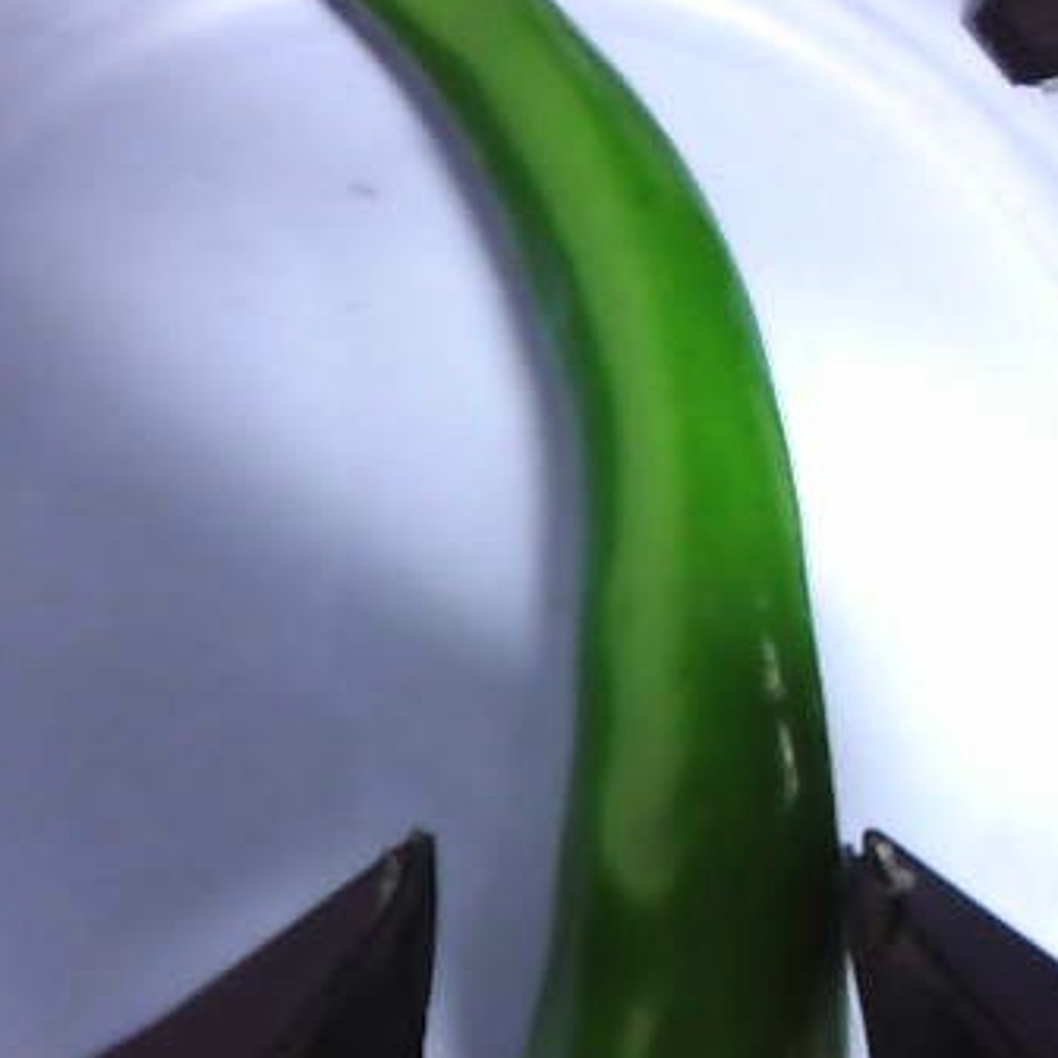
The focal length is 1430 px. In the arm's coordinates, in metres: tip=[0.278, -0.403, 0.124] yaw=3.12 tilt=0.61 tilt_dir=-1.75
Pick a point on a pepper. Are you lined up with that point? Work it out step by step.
Pepper: pixel (672, 750)
Spot straight below the gripper: (625, 892)
Offset right in the picture ≈ 0.005 m
Offset up in the picture ≈ 0.015 m
Picture right, in the arm's axes = (cos(yaw), sin(yaw)) = (cos(3.12), sin(3.12)) = (-1.000, 0.022)
Picture up, in the arm's axes = (-sin(yaw), cos(yaw)) = (-0.022, -1.000)
Move = offset right · picture right + offset up · picture up = 0.005 · (-1.000, 0.022) + 0.015 · (-0.022, -1.000) = (-0.005, -0.015) m
New position = tip + move = (0.278, -0.403) + (-0.005, -0.015) = (0.273, -0.418) m
Length of the move = √((-0.005)² + (-0.015)²) = 0.016 m
Lined up (within 0.02 m)? 0.016 < 0.02, so yes
